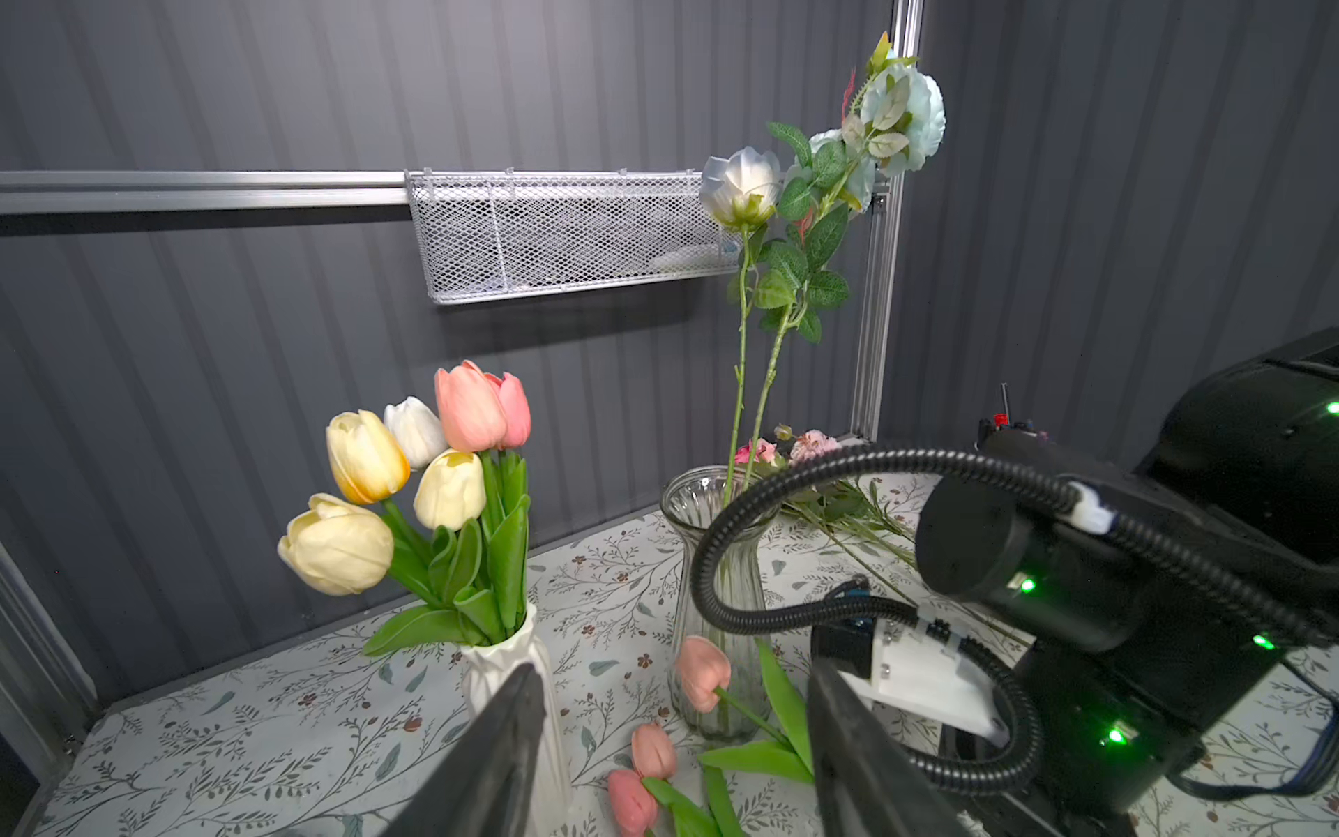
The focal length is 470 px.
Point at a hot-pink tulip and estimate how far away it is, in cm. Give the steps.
Location: (471, 413)
Endpoints: (458, 366), (482, 450)
Apparent size = √((482 − 458)² + (450 − 366)²) = 87 px
True size ≈ 4.3 cm
Distance = focal length × true size / apparent size = 470 × 4.3 / 87 = 23.2 cm
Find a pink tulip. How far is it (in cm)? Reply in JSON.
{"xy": [653, 748], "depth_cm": 37.3}
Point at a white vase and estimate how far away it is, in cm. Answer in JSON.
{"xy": [490, 660], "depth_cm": 29.9}
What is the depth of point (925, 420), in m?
0.89
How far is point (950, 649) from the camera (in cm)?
21.1
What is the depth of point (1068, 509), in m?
0.16
